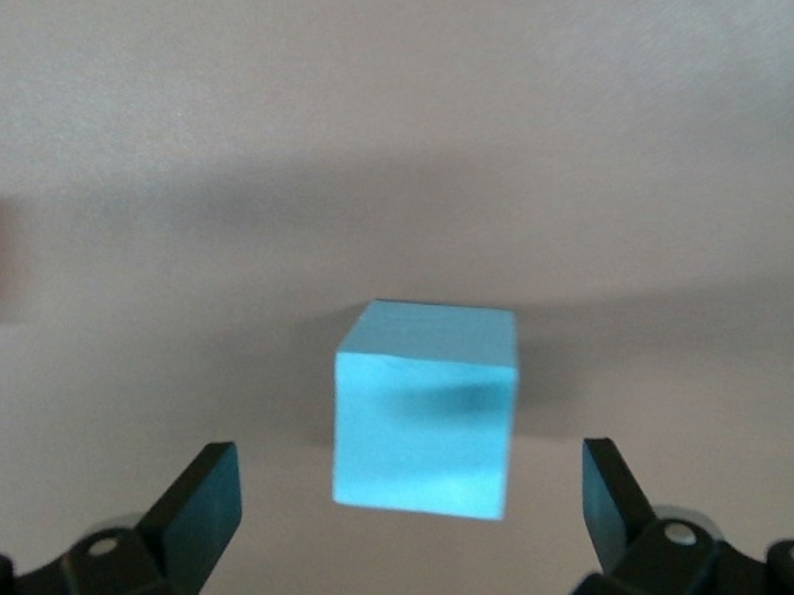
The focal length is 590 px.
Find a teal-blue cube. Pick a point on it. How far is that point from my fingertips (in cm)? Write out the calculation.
Where the fingertips would meet: pixel (412, 447), depth ≈ 16.4 cm
Teal-blue cube: pixel (424, 372), depth ≈ 19.8 cm
Forward = object depth − fingertip depth = 19.8 − 16.4 = 3.4 cm
Right of the fingertips ≈ 0.2 cm
Down from the fingertips ≈ -1.3 cm
Total distance = √(forward² + right² + down²) = √(3.4² + 0.2² + (-1.3)²) = 3.6 cm
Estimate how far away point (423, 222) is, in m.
0.243
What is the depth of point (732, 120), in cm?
22.5
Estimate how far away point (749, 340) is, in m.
0.243
